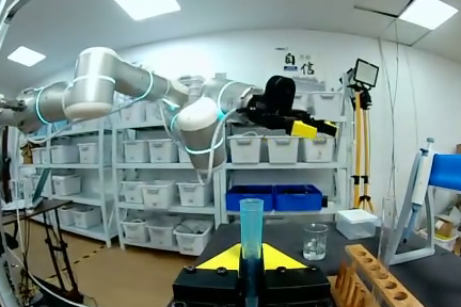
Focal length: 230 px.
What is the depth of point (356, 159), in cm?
181.7
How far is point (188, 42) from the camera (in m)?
2.531
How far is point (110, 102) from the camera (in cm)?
47.9
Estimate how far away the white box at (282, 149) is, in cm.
194.3
